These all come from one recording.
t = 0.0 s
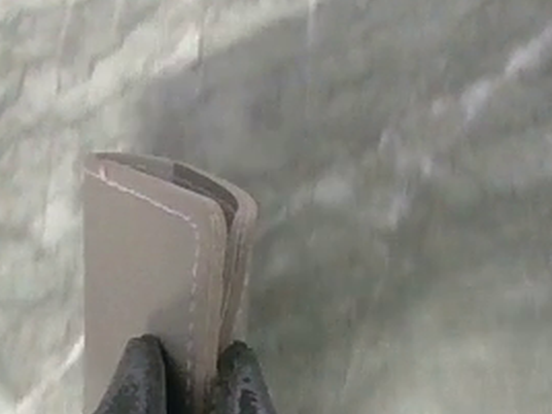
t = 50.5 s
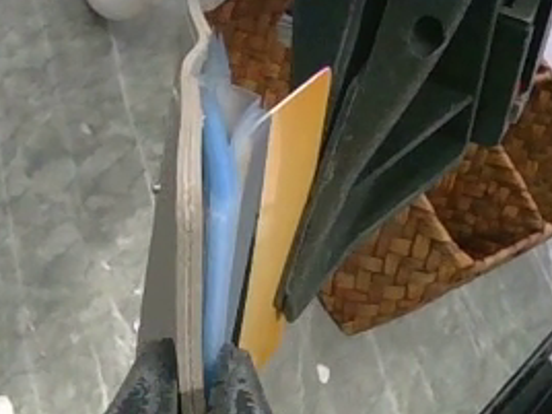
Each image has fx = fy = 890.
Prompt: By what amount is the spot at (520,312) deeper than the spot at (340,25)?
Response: 38.0 cm.

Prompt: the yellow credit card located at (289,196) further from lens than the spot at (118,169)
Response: No.

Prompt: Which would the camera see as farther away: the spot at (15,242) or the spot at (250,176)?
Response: The spot at (15,242).

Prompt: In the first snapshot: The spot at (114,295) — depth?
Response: 15.1 cm.

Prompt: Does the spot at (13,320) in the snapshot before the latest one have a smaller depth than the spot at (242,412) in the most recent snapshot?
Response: No.

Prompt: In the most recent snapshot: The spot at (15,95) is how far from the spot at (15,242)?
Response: 7.2 cm.

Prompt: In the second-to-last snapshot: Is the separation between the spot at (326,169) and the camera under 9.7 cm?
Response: No.

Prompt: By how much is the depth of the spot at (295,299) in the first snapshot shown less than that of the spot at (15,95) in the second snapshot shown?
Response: 18.3 cm.

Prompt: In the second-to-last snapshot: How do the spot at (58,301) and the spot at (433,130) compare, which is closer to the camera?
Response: The spot at (433,130).

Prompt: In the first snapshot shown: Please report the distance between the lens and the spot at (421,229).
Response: 18.5 cm.

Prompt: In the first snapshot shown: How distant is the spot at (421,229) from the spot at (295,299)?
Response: 3.2 cm.

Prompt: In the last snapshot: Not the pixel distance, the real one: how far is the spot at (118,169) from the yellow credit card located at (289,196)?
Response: 19.7 cm.

